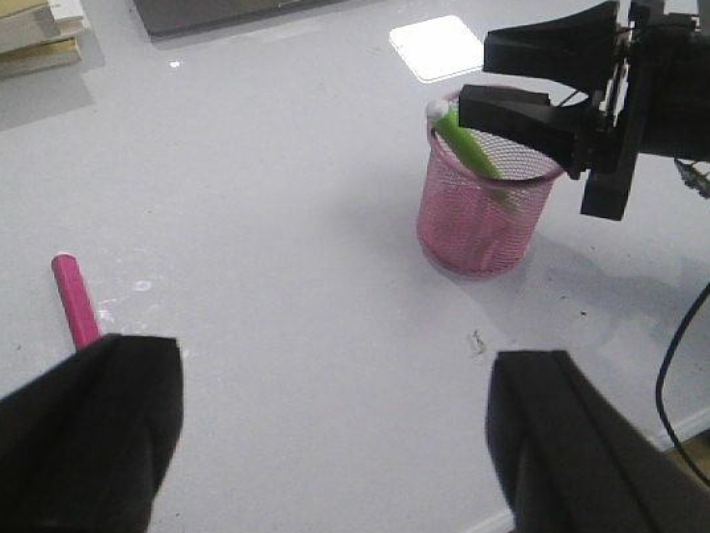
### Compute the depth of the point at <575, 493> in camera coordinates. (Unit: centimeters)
About 7.8 cm from the camera.

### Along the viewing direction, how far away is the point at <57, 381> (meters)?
Looks like 0.091 m.

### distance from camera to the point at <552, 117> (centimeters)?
It's roughly 33.6 cm from the lens.

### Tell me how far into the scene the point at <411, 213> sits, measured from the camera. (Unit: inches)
It's 18.8 in away.

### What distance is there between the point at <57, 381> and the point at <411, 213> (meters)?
Approximately 0.398 m.

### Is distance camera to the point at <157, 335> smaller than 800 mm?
yes

